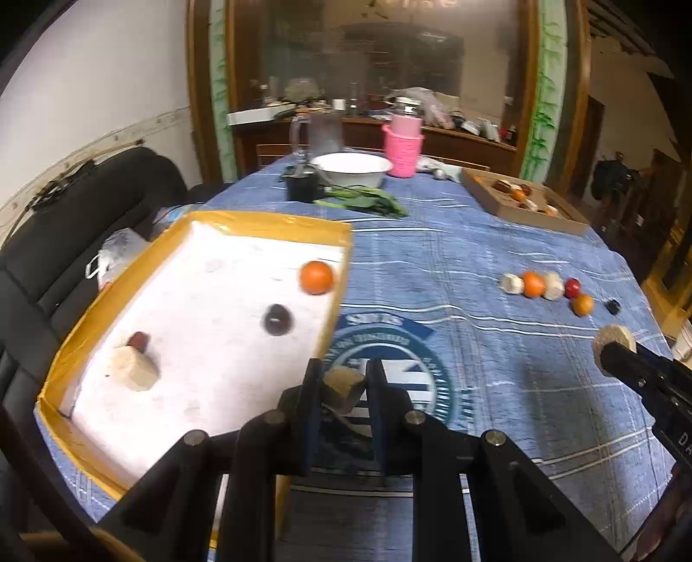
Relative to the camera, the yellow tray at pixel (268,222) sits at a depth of 12.3 in.
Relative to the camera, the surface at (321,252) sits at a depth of 12.6 in.
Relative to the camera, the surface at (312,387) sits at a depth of 3.8 in.
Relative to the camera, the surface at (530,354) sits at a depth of 8.4 in.
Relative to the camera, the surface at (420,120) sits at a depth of 18.0 in.
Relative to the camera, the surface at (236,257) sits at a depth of 12.1 in.
